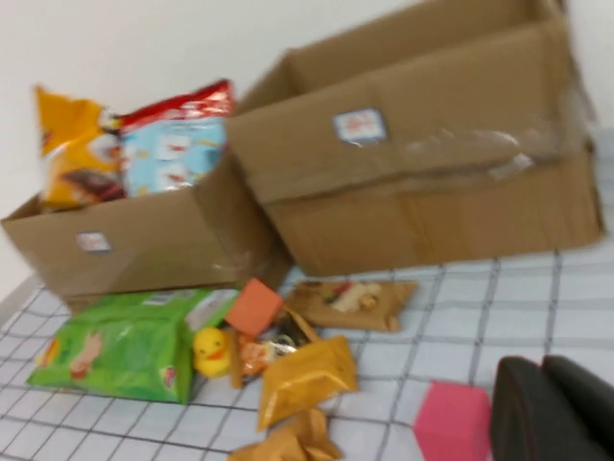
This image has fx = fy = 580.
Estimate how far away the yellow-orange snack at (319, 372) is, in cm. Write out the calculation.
True size ≈ 7.6 cm
Edges: (261, 396), (352, 359)
Size in pixels = √((352 - 261)² + (396 - 359)²) = 98 px
Depth = focal length × true size / size in pixels = 580 × 7.6 / 98 = 45.0 cm
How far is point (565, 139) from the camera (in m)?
0.41
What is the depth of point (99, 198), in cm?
60.2
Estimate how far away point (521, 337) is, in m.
0.43
